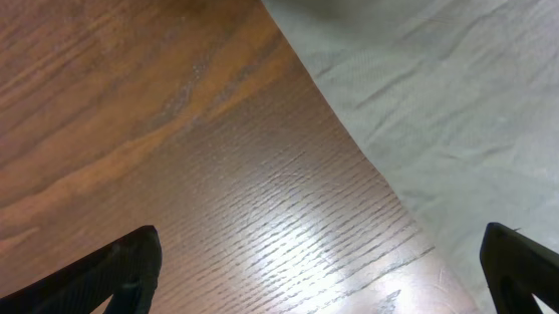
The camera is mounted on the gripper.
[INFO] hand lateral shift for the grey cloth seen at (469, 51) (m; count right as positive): 0.088
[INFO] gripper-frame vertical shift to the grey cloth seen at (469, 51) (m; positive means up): 0.035
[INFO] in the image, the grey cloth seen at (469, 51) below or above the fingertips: above
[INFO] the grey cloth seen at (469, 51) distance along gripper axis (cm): 12.3
